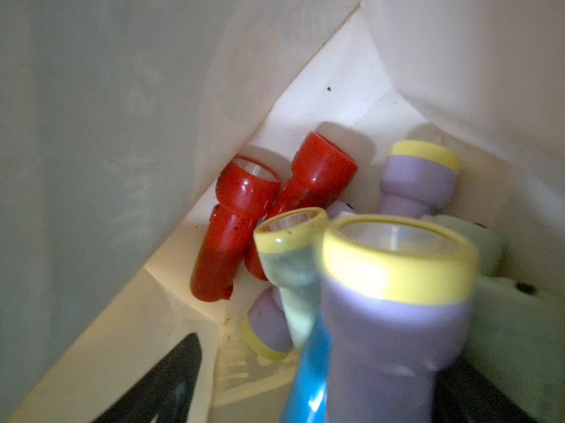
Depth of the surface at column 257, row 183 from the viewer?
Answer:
~17.3 centimeters
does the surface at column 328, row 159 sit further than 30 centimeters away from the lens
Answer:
Nope
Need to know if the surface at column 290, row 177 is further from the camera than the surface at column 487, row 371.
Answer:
Yep
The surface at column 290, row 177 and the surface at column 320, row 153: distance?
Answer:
~3.0 centimeters
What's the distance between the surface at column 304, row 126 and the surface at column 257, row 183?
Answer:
~5.3 centimeters
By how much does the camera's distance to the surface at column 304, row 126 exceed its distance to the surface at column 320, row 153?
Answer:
~2.4 centimeters
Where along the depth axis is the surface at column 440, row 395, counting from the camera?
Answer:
~6.5 centimeters
